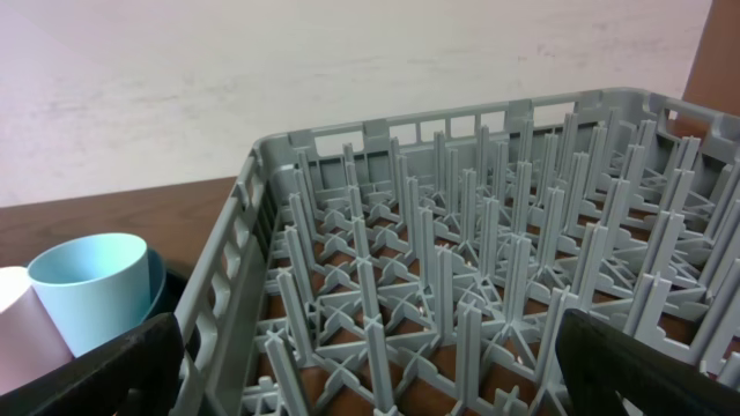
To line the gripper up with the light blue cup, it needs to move 20 cm to the left.
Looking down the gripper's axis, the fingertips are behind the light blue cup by 14 cm.
